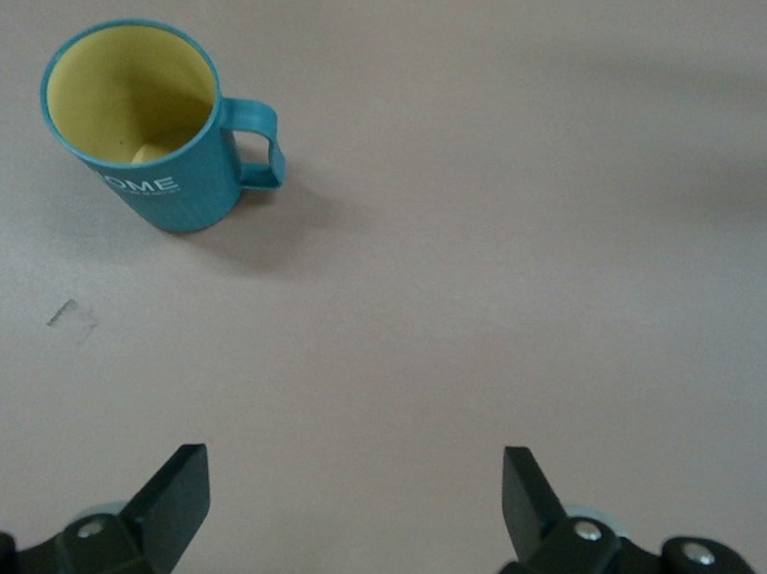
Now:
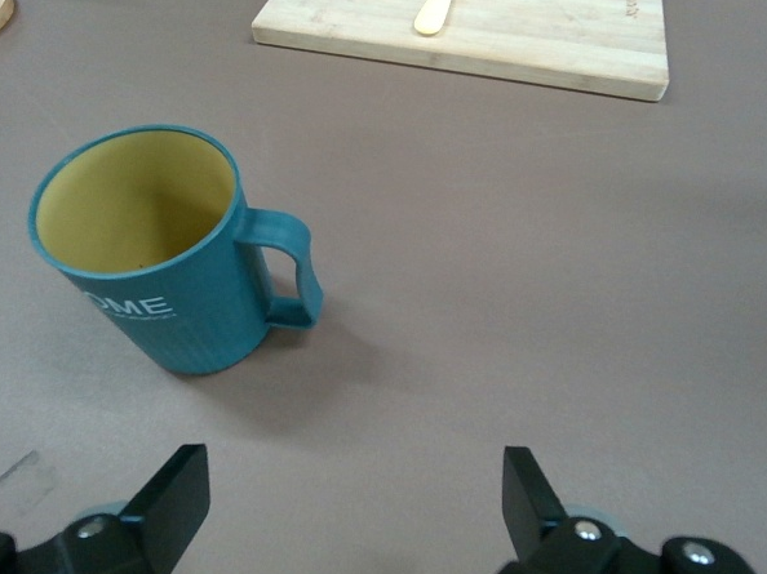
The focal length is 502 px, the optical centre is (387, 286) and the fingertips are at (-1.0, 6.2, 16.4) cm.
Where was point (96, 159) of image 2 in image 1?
[81, 51]
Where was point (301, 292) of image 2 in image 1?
[271, 162]
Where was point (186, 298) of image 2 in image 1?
[187, 176]
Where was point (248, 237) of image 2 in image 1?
[231, 124]
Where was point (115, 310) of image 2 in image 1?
[132, 189]
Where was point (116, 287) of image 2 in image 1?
[136, 172]
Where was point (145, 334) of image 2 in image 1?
[151, 205]
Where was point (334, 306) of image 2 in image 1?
[292, 166]
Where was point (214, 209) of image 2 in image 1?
[185, 91]
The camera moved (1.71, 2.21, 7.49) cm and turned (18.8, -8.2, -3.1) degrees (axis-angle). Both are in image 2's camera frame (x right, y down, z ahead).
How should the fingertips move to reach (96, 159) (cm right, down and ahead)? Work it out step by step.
In image 1: (81, 51)
Lens distortion: small
Without the rotation = (81, 51) rotated by (-18.8, 8.2, 3.1) degrees = (201, 228)
Shift in x = 201 - 96 = 105 px
Pixels from centre = 201 - 387 = -186 px
Depth = (focal length * move right - pixels from centre * move ahead) / shift = (502 * 1.71 - (-186) * 7.49) / 105 = (858.42 - (-1393.14)) / 105 = 2251.56 / 105 = 21.4 cm
Right of the camera: about -12.6 cm
Down from the camera: about -5.5 cm
Offset = (right, down, depth) - fingertips = (-12.6, -5.5, 21.4) - (-1.0, 6.2, 16.4) = (-11.6, -11.7, 5.0) cm
Between the fingers? no
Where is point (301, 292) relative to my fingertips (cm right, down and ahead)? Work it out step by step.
In image 1: (271, 162)
Lens distortion: small
Without the rotation = (271, 162) rotated by (-18.8, 8.2, 3.1) degrees = (350, 326)
Shift in x = 350 - 301 = 49 px
Pixels from centre = 350 - 387 = -37 px
Depth = (focal length * move right - pixels from centre * move ahead) / shift = (502 * 1.71 - (-37) * 7.49) / 49 = (858.42 - (-277.13)) / 49 = 1135.55 / 49 = 23.2 cm
Right of the camera = (x - centre x) * depth / focal length = (301 - 387) * 23.2 / 502 = -4.0 cm
Down from the camera = (y - centre y) * depth / focal length = (292 - 286) * 23.2 / 502 = 0.3 cm
Offset = (right, down, depth) - fingertips = (-4.0, 0.3, 23.2) - (-1.0, 6.2, 16.4) = (-3.0, -5.9, 6.8) cm
Between the fingers? no
